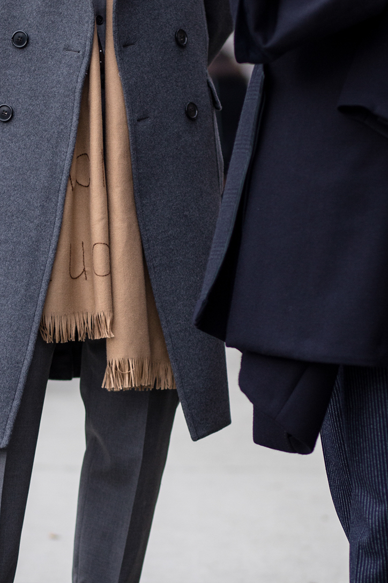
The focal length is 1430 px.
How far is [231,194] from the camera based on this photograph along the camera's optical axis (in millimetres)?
2491

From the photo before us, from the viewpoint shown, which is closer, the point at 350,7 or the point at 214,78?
the point at 350,7

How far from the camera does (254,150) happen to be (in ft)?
8.06

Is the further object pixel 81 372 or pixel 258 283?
pixel 81 372

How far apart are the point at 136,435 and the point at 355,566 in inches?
24.9

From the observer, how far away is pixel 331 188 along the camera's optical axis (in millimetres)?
2338

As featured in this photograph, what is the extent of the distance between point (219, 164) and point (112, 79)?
1.12ft

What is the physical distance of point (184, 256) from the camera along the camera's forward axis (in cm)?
287

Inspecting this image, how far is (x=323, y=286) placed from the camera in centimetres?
235

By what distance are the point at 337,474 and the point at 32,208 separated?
767 mm

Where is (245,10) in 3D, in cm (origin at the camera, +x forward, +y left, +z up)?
(231, -9, 46)

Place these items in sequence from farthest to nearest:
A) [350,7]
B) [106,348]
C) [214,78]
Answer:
1. [214,78]
2. [106,348]
3. [350,7]

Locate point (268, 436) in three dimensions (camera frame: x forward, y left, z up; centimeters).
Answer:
(247, -13, -25)

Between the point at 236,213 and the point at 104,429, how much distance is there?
677 mm

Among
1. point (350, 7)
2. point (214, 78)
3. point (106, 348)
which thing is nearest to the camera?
point (350, 7)

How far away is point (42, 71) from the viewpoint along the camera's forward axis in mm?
2756

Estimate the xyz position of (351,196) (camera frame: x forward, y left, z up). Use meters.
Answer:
(2.32, -0.26, 0.16)

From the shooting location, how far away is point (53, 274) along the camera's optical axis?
279cm

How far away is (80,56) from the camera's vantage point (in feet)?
9.02

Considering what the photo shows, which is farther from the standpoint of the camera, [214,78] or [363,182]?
[214,78]

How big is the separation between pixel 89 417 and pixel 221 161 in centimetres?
61

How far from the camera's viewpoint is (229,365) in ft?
25.9

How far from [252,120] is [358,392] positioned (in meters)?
0.50
